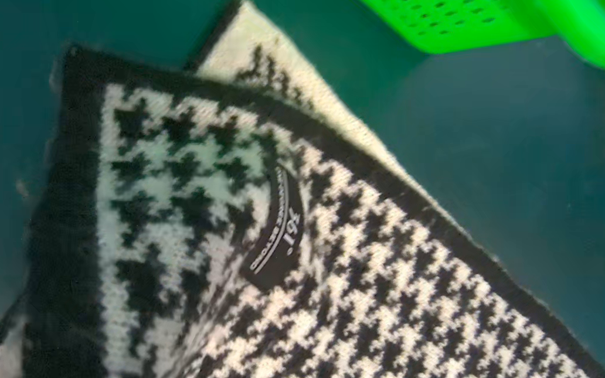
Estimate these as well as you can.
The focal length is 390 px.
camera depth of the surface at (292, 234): 19.7 cm.
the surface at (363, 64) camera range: 24.0 cm.
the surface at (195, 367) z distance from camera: 17.3 cm.
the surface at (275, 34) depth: 20.6 cm.
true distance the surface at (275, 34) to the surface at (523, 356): 25.6 cm.
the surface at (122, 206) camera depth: 15.1 cm.
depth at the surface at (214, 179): 17.2 cm.
